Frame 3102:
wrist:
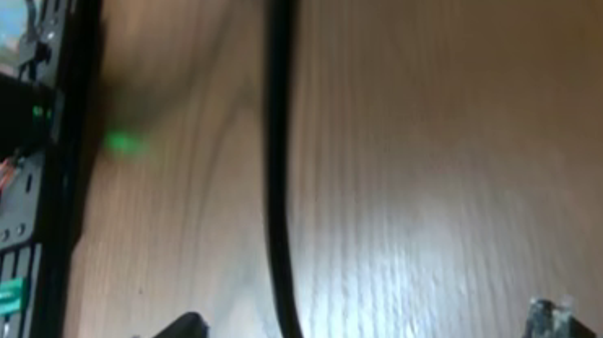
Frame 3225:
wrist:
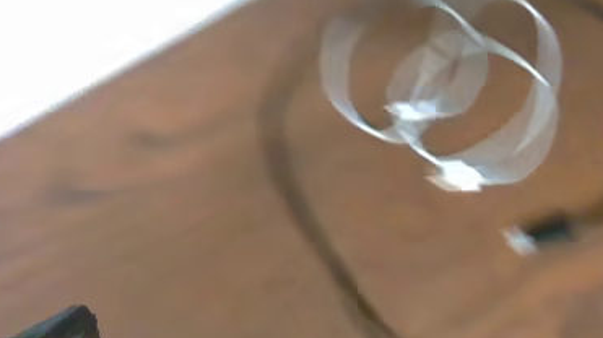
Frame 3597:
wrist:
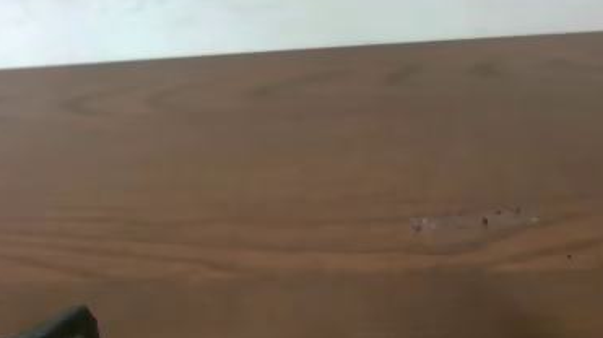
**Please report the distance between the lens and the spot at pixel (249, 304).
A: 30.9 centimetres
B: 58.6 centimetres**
A: 30.9 centimetres

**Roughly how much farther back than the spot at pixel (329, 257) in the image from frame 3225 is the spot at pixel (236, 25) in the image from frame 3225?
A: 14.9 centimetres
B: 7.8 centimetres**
B: 7.8 centimetres

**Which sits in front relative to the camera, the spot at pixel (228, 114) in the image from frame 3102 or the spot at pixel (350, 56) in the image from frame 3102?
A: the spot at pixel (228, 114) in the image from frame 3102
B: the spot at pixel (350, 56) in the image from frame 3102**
B: the spot at pixel (350, 56) in the image from frame 3102

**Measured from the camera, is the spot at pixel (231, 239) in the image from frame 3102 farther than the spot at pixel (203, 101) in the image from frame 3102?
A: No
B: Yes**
A: No

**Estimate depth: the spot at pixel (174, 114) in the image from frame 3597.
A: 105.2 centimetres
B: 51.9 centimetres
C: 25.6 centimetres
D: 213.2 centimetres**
B: 51.9 centimetres

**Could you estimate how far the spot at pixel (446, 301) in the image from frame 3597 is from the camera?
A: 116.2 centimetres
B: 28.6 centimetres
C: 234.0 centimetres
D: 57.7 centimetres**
B: 28.6 centimetres

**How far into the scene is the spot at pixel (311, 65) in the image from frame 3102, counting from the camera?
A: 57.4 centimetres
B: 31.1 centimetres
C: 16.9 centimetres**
B: 31.1 centimetres

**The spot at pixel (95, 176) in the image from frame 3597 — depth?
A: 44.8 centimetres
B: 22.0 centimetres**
A: 44.8 centimetres

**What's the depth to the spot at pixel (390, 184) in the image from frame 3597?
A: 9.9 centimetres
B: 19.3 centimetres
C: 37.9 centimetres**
C: 37.9 centimetres

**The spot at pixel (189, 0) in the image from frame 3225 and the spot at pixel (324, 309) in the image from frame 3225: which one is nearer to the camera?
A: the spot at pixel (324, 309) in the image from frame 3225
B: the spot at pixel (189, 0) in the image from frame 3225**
A: the spot at pixel (324, 309) in the image from frame 3225

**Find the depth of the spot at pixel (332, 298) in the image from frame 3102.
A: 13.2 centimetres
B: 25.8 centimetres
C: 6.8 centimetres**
B: 25.8 centimetres

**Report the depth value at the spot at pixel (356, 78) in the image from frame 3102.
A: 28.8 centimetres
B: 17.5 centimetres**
A: 28.8 centimetres

